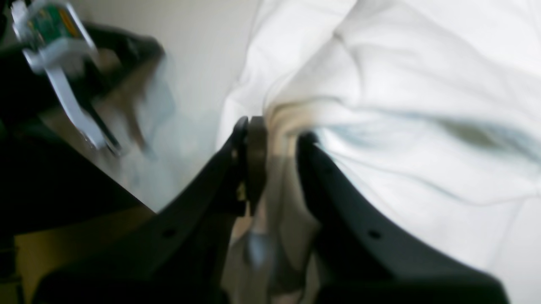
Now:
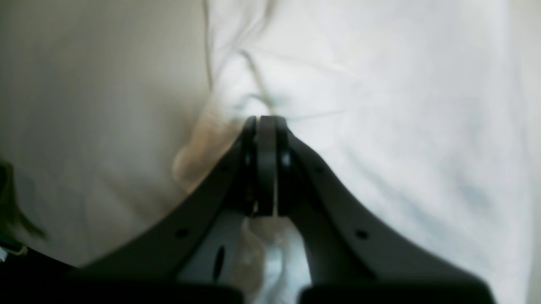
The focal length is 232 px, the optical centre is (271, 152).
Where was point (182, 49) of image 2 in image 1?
[204, 16]
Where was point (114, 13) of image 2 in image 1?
out of view
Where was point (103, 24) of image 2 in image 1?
out of view
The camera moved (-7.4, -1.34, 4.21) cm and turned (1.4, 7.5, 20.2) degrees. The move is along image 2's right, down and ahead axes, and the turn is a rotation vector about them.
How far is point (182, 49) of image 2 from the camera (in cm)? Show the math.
Match in image 1: (204, 16)
Lens distortion: small
With the camera's turn undone = (204, 16) rotated by (-1.4, -7.5, -20.2) degrees = (126, 54)
Disparity in x = 126 − 182 = -56 px
Pixels from centre = 126 − 271 = -145 px
Depth = (focal length × move right − pixels from centre × move ahead) / disparity = (232 × (-7.4) − (-145) × 4.21) / (-56) = (-1716.8 − (-610.45)) / (-56) = -1106.35 / (-56) = 19.8 cm
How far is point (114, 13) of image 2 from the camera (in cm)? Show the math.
Match in image 1: out of view, so can't triangulate
Depth by eye ≈ 21.2 cm
